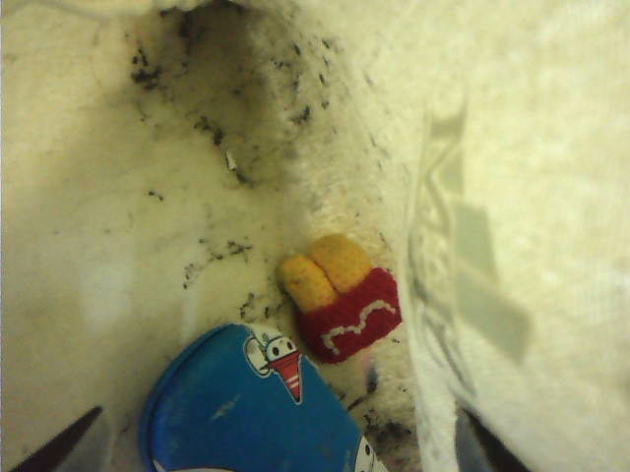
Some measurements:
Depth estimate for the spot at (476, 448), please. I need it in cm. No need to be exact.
roughly 8 centimeters
